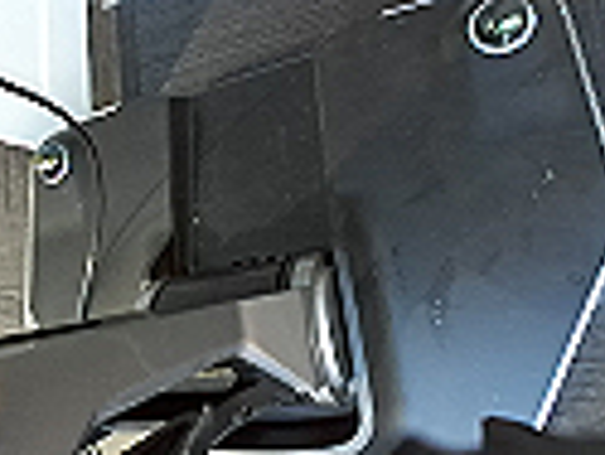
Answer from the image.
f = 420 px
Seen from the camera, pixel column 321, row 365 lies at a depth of 32.6 cm.
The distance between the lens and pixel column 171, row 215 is 49.2 cm.
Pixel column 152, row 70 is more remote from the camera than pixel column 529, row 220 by 46.5 cm.
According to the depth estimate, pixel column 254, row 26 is 78.7 cm from the camera.
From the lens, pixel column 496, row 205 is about 38.8 cm away.
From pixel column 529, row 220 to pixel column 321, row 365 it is 22.0 cm.
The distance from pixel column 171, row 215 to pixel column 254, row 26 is 47.1 cm.
